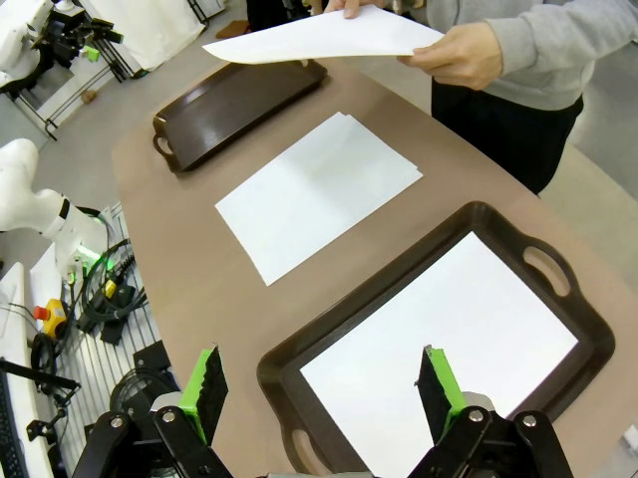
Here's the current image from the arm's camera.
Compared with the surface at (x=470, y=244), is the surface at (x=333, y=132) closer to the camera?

no

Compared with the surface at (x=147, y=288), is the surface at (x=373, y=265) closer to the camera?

yes

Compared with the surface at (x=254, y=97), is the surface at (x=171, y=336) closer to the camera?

yes

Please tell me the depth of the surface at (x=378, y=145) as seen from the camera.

approximately 59.4 centimeters

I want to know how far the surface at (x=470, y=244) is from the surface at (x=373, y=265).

approximately 13.8 centimeters

